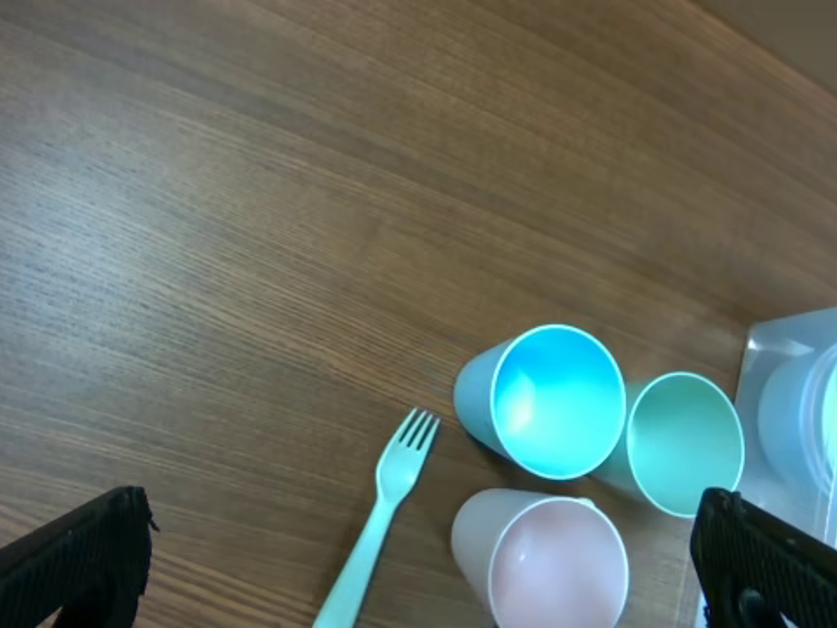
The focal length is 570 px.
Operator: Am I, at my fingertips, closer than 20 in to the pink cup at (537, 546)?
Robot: yes
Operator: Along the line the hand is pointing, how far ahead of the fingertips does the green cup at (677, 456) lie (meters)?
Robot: 0.19 m
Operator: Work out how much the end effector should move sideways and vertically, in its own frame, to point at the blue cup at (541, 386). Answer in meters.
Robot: right 0.07 m, then down 0.12 m
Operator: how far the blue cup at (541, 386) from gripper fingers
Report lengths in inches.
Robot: 11 in
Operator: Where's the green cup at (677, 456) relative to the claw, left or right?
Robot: right
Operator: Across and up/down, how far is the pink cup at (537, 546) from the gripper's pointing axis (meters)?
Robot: right 0.06 m, then down 0.16 m
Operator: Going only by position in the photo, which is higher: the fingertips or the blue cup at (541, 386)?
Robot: the blue cup at (541, 386)
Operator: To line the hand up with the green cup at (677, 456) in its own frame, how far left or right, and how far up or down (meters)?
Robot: right 0.15 m, then down 0.15 m
